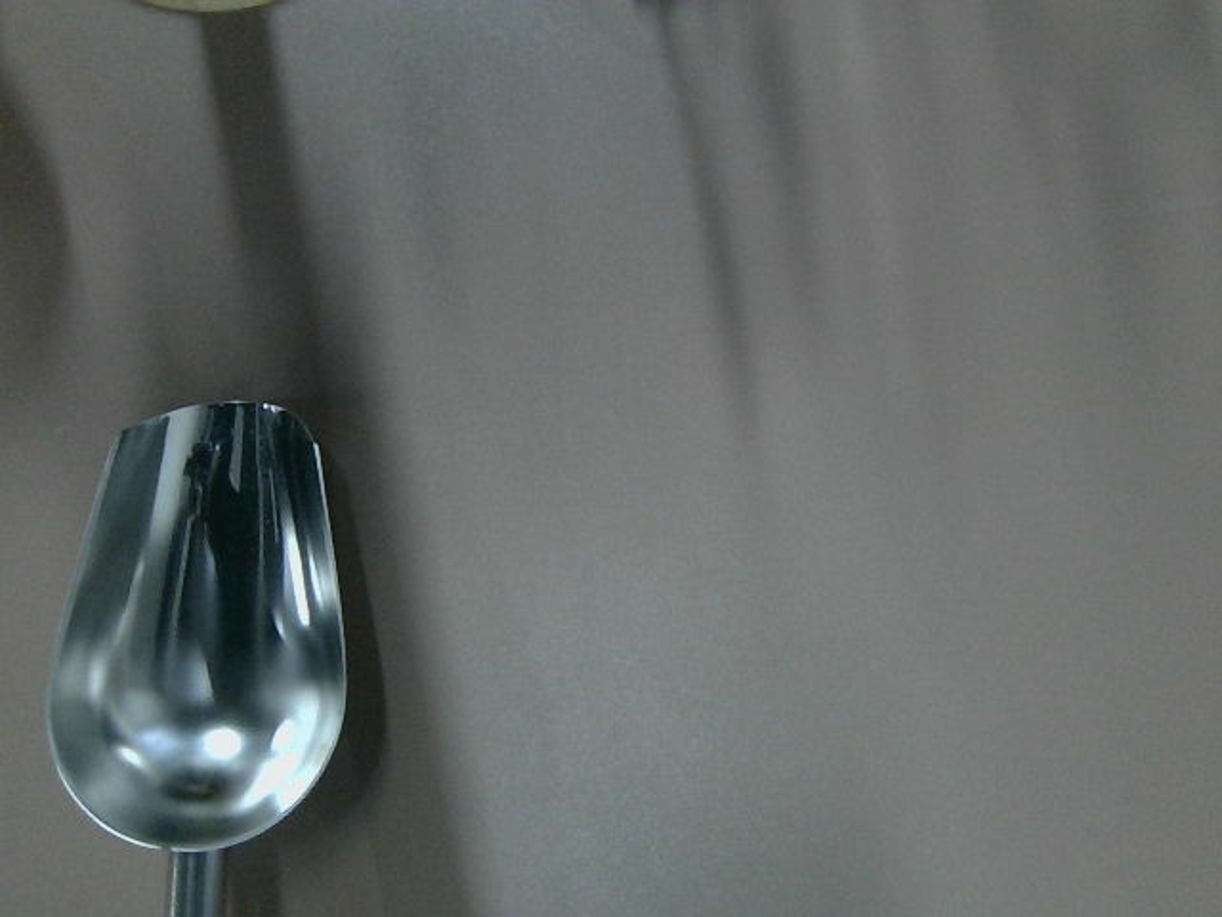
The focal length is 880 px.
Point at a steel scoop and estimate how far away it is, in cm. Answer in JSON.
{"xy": [197, 696], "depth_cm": 29.8}
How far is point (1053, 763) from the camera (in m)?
0.345
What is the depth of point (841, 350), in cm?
32.9
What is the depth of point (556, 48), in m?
0.317
